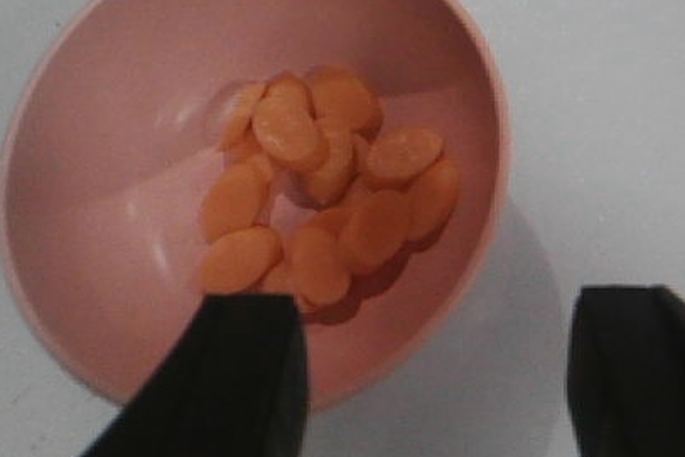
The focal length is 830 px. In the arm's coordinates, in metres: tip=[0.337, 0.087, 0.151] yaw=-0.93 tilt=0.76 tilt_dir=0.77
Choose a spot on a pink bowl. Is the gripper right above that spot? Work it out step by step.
Pink bowl: pixel (108, 166)
Where the gripper would land: (496, 415)
Error right in the picture ≈ -0.110 m
Error up in the picture ≈ 0.072 m
Picture right, in the arm's axes = (cos(yaw), sin(yaw)) = (cos(-0.93), sin(-0.93)) = (0.598, -0.802)
Picture up, in the arm's axes = (-sin(yaw), cos(yaw)) = (0.802, 0.598)
Move = error right × picture right + error up × picture up = -0.110 × (0.598, -0.802) + 0.072 × (0.802, 0.598) = (-0.008, 0.131) m
Goal = tip + move = (0.337, 0.087) + (-0.008, 0.131) = (0.329, 0.218) m
Distance to move = √((-0.008)² + 0.131²) = 0.131 m
Lined up (within 0.02 m)? 0.131 ≥ 0.02, so no
